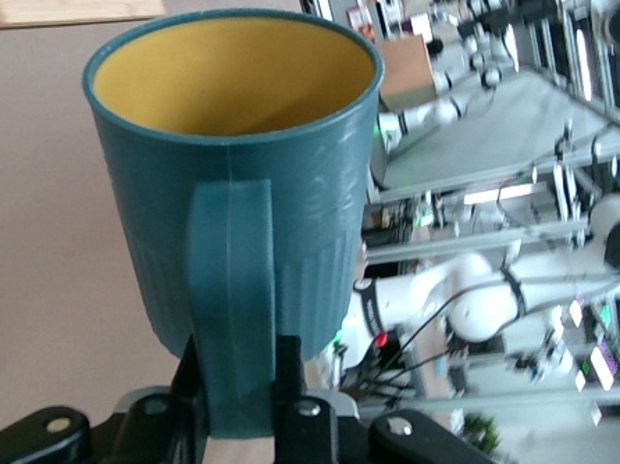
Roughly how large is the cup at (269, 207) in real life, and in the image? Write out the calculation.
Physical size: about 10.9 cm
Edge pixels: (215, 11), (311, 356)
Size in pixels = sqrt((311 - 215)^2 + (356 - 11)^2) = 358 px
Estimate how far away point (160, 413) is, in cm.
11.5
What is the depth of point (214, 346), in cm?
11.2
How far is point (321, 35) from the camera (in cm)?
16.3
